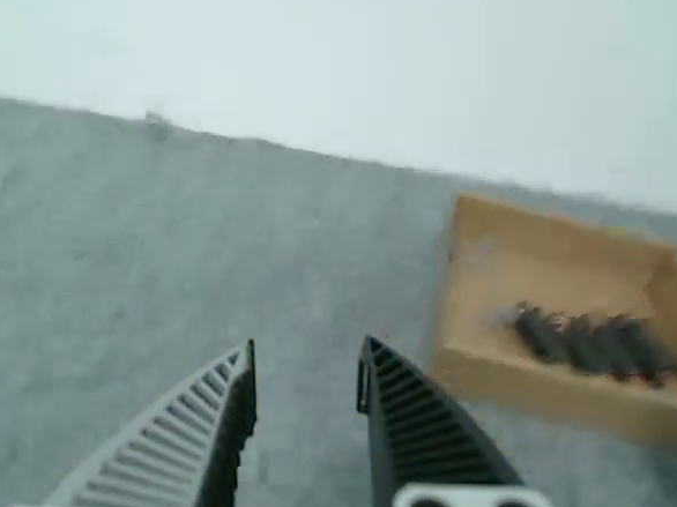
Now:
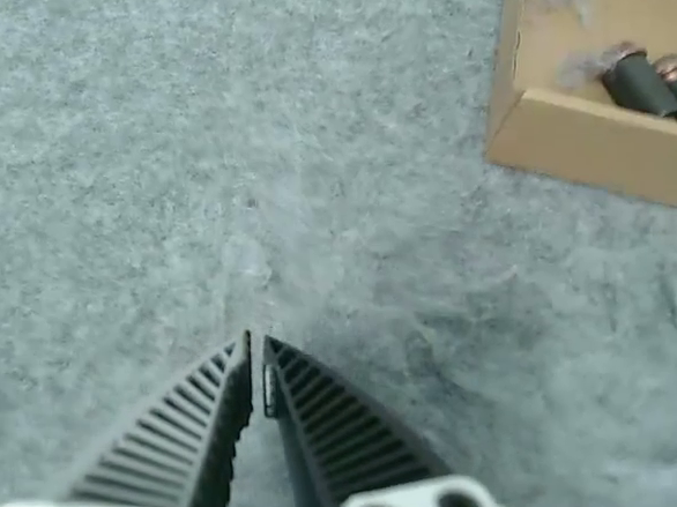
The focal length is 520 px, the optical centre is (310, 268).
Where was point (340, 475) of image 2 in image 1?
on the gripper
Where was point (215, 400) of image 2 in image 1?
on the gripper
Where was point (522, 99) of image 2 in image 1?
[441, 347]
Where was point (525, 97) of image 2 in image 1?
[443, 345]
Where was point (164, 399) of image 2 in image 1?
on the gripper
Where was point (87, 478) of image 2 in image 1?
on the gripper
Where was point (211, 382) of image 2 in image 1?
on the gripper
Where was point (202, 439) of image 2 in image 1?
on the gripper
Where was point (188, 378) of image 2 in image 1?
on the gripper
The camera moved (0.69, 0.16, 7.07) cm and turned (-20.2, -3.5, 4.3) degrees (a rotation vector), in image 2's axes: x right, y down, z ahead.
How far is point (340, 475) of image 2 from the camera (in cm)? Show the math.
Match in image 1: it moves with the camera, so can't triangulate
Depth by eye ~ 8.4 cm
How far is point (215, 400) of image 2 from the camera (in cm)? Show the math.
Match in image 1: it moves with the camera, so can't triangulate
Depth by eye ~ 10.3 cm
